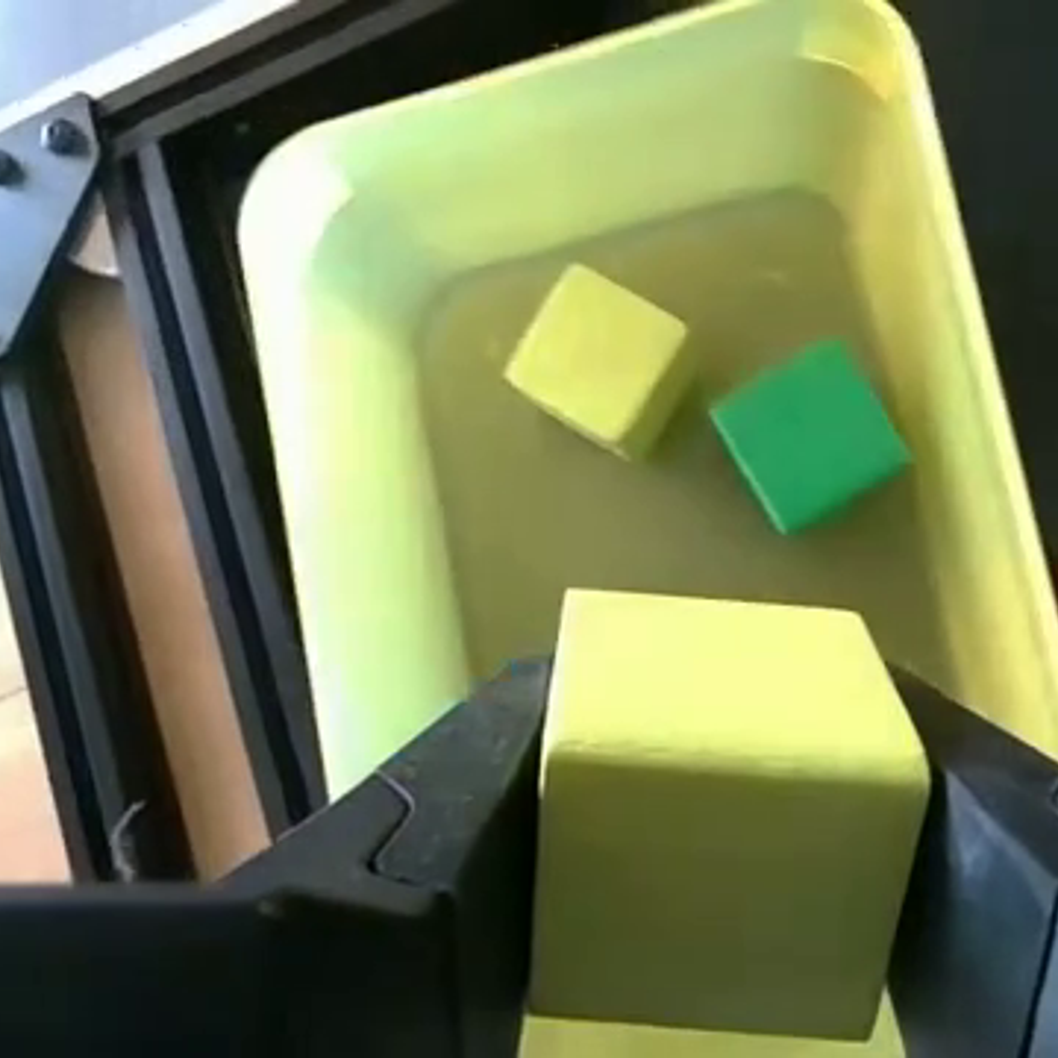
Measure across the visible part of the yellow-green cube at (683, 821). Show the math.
Physical size ≈ 3.0 cm
Opposite edges: (543, 810), (915, 841)
Size in pixels = √((915 - 543)² + (841 - 810)²) = 373 px
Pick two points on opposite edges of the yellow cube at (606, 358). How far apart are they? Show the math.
Physical size ≈ 3.0 cm
Opposite edges: (568, 424), (642, 297)
Size in pixels = √((642 - 568)² + (424 - 297)²) = 147 px
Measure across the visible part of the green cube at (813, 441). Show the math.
Physical size ≈ 3.0 cm
Opposite edges: (771, 368), (850, 503)
Size in pixels = √((850 - 771)² + (503 - 368)²) = 156 px
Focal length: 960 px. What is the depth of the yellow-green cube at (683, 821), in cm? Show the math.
Distance from the camera = focal length × physical size / size in pixels = 960 × 3.0 / 373 = 7.7 cm
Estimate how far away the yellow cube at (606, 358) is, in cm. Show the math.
Distance from the camera = focal length × physical size / size in pixels = 960 × 3.0 / 147 = 19.6 cm
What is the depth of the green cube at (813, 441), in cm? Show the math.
Distance from the camera = focal length × physical size / size in pixels = 960 × 3.0 / 156 = 18.5 cm
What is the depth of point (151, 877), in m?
0.231
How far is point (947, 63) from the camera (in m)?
0.224
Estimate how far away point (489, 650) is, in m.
0.222
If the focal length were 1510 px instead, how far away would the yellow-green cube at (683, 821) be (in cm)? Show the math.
Distance from the camera = focal length × physical size / size in pixels = 1510 × 3.0 / 373 = 12.1 cm
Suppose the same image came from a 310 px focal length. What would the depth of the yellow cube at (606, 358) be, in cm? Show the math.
Distance from the camera = focal length × physical size / size in pixels = 310 × 3.0 / 147 = 6.3 cm
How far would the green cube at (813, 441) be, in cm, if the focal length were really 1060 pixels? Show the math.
Distance from the camera = focal length × physical size / size in pixels = 1060 × 3.0 / 156 = 20.4 cm
